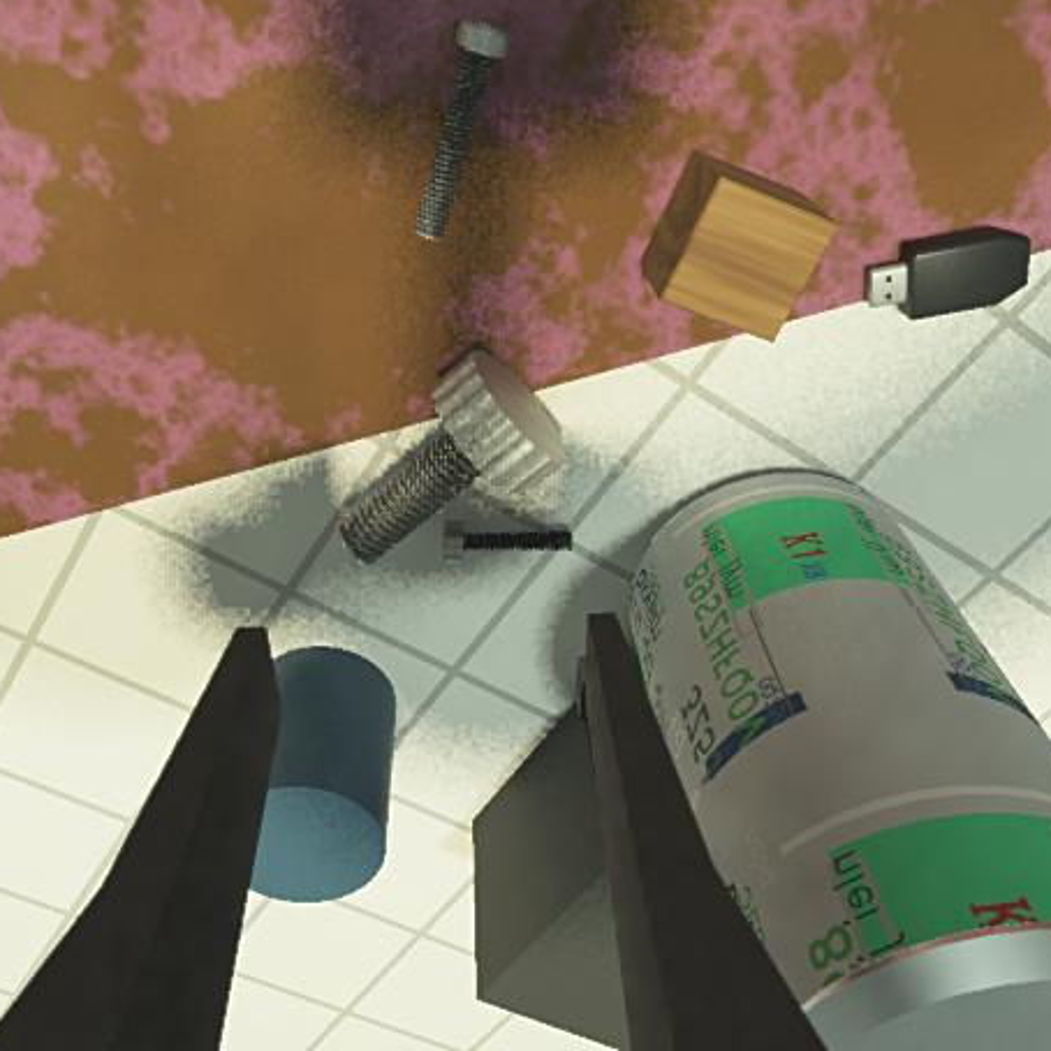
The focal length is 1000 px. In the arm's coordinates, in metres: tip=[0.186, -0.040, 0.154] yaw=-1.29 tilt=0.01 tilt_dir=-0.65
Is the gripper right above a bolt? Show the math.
Bolt: at (487, 436)
Spot straight below the gripper: (437, 418)
Offset right in the picture ~ 0.010 m
Offset up in the picture ~ 0.009 m
Picture right, in the arm's axes = (cos(yaw), sin(yaw)) = (cos(-1.29), sin(-1.29)) = (0.277, -0.961)
Picture up, in the arm's axes = (-sin(yaw), cos(yaw)) = (0.961, 0.277)
Move = offset right * picture right + offset up * picture up = 0.010 * (0.277, -0.961) + 0.009 * (0.961, 0.277) = (0.011, -0.007) m
Goal = tip + move = (0.186, -0.040) + (0.011, -0.007) = (0.197, -0.047) m
Length of the move = sqrt(0.011**2 + (-0.007)**2) = 0.013 m
Lined up (within 0.02 m)? 0.013 < 0.02, so yes
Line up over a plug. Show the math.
Plug: at (952, 272)
Spot straight below the gripper: (437, 418)
Offset right in the picture ~ 0.101 m
Offset up in the picture ~ 0.029 m
Picture right, in the arm's axes = (cos(yaw), sin(yaw)) = (cos(-1.29), sin(-1.29)) = (0.277, -0.961)
Picture up, in the arm's axes = (-sin(yaw), cos(yaw)) = (0.961, 0.277)
Move = offset right * picture right + offset up * picture up = 0.101 * (0.277, -0.961) + 0.029 * (0.961, 0.277) = (0.056, -0.089) m
Goal = tip + move = (0.186, -0.040) + (0.056, -0.089) = (0.242, -0.129) m
Length of the move = sqrt(0.056**2 + (-0.089)**2) = 0.105 m
Lined up before moving (within 0.02 m)? 0.105 >= 0.02, so no
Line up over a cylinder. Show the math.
Cylinder: at (327, 778)
Spot straight below the gripper: (437, 418)
Offset right in the picture ~ -0.027 m
Offset up in the picture ~ -0.063 m
Picture right, in the arm's axes = (cos(yaw), sin(yaw)) = (cos(-1.29), sin(-1.29)) = (0.277, -0.961)
Picture up, in the arm's axes = (-sin(yaw), cos(yaw)) = (0.961, 0.277)
Move = offset right * picture right + offset up * picture up = -0.027 * (0.277, -0.961) + (-0.063) * (0.961, 0.277) = (-0.068, 0.008) m
Goal = tip + move = (0.186, -0.040) + (-0.068, 0.008) = (0.118, -0.032) m
Length of the move = sqrt((-0.068)**2 + 0.008**2) = 0.068 m
Lined up before moving (within 0.02 m)? 0.068 >= 0.02, so no
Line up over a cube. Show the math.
Cube: at (735, 246)
Spot straight below the gripper: (437, 418)
Offset right in the picture ~ 0.055 m
Offset up in the picture ~ 0.041 m
Picture right, in the arm's axes = (cos(yaw), sin(yaw)) = (cos(-1.29), sin(-1.29)) = (0.277, -0.961)
Picture up, in the arm's axes = (-sin(yaw), cos(yaw)) = (0.961, 0.277)
Move = offset right * picture right + offset up * picture up = 0.055 * (0.277, -0.961) + 0.041 * (0.961, 0.277) = (0.055, -0.041) m
Goal = tip + move = (0.186, -0.040) + (0.055, -0.041) = (0.241, -0.081) m
Length of the move = sqrt(0.055**2 + (-0.041)**2) = 0.069 m
Lined up before moving (within 0.02 m)? 0.069 >= 0.02, so no
